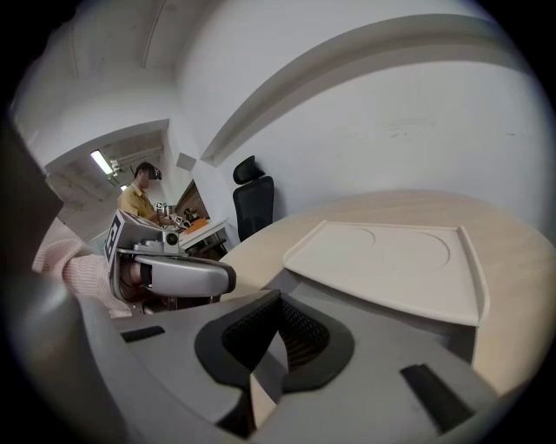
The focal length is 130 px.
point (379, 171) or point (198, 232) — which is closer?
point (379, 171)

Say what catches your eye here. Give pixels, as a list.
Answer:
- person (138, 195)

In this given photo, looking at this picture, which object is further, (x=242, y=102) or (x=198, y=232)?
(x=198, y=232)

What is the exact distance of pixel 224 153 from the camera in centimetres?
116.6

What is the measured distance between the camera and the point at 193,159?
1223 mm

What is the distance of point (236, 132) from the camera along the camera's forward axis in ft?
3.11

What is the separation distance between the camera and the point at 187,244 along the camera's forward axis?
102.2 centimetres

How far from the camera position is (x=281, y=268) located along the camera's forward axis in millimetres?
213

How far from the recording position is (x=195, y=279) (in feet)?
0.32

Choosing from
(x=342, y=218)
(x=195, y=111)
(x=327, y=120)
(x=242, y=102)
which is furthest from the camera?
(x=195, y=111)

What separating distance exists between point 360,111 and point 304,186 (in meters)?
0.53

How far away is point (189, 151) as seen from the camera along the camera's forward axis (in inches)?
45.60

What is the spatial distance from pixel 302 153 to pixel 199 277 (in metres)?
0.82

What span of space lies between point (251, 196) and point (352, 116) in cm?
86.6

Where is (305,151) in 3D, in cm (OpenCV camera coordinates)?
(16.2, -42.7, 71.6)

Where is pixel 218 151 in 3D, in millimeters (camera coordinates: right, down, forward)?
(-623, -752, 1205)

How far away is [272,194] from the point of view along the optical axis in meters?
0.91

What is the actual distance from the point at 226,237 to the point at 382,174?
153.2 cm
